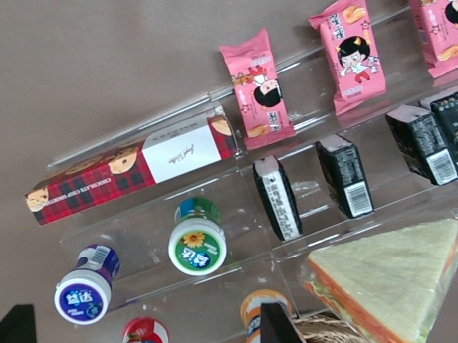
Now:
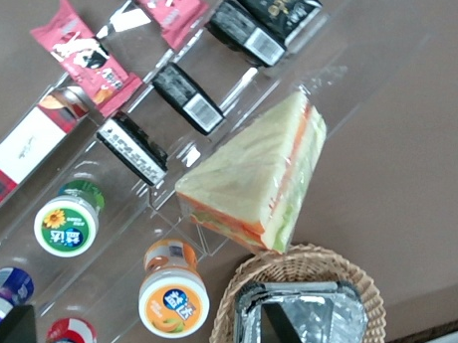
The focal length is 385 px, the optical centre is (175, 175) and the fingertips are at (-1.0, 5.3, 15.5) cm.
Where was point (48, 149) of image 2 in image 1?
[198, 166]
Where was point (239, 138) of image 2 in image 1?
[386, 239]
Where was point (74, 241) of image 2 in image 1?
[200, 263]
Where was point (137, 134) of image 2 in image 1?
[291, 191]
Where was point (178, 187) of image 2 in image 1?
[313, 257]
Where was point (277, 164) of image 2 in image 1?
[431, 290]
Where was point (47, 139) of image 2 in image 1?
[202, 157]
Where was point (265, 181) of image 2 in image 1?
[420, 303]
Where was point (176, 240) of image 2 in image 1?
[283, 296]
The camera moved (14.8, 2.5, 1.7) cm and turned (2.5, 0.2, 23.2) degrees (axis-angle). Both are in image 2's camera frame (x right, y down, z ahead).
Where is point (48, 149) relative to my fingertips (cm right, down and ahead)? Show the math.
Match in image 1: (198, 166)
Lens distortion: small
Without the rotation = (198, 166) rotated by (-2.5, -0.2, -23.2) degrees = (195, 174)
Disparity in x = 195 - 48 = 147 px
Pixels from centre = 195 - 175 = 20 px
Depth = (focal length * move right - pixels from centre * move ahead) / disparity = (385 * 14.8 - 20 * 1.7) / 147 = (5698 - 34) / 147 = 5664 / 147 = 38.5 cm
Right of the camera = (x - centre x) * depth / focal length = (48 - 175) * 38.5 / 385 = -12.7 cm
Down from the camera = (y - centre y) * depth / focal length = (149 - 175) * 38.5 / 385 = -2.6 cm
From the fingertips = (right, down, depth) - fingertips = (-12.7, -2.6, 38.5) - (-1.0, 5.3, 15.5) = (-11.7, -7.9, 23.0) cm
Between the fingers? no
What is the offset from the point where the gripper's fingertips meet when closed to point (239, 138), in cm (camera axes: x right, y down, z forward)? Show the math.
Match in image 1: (386, 239)
Lens distortion: small
Without the rotation = (386, 239) rotated by (-2.5, -0.2, -23.2) degrees = (396, 167)
Disparity in x = 396 - 239 = 157 px
Pixels from centre = 396 - 175 = 221 px
Depth = (focal length * move right - pixels from centre * move ahead) / disparity = (385 * 14.8 - 221 * 1.7) / 157 = (5698 - 375.7) / 157 = 5322.3 / 157 = 33.9 cm
Right of the camera = (x - centre x) * depth / focal length = (239 - 175) * 33.9 / 385 = 5.6 cm
Down from the camera = (y - centre y) * depth / focal length = (138 - 175) * 33.9 / 385 = -3.3 cm
From the fingertips = (right, down, depth) - fingertips = (5.6, -3.3, 33.9) - (-1.0, 5.3, 15.5) = (6.6, -8.6, 18.4) cm
Between the fingers? no
